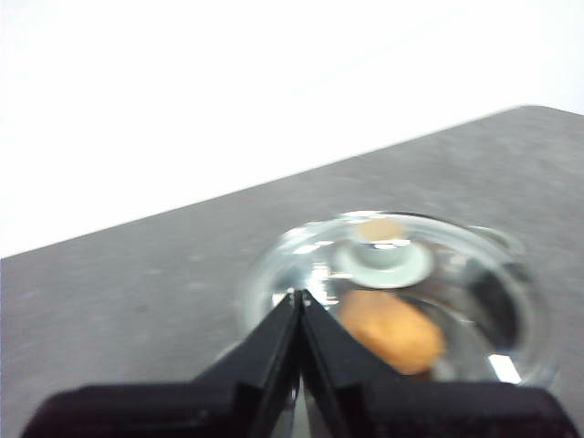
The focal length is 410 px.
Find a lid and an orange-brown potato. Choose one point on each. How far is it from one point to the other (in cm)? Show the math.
Lid: pixel (432, 292), depth ≈ 41.1 cm
Orange-brown potato: pixel (380, 319), depth ≈ 35.5 cm
Gap in the image plane ≈ 6.5 cm
Depth gap = 41.1 - 35.5 = 5.6 cm
Straight-line distance = √(gap in the image plane² + depth gap²) = √(6.5² + 5.6²) = 8.6 cm
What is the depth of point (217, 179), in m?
0.827
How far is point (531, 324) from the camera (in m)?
0.293
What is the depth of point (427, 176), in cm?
75.4
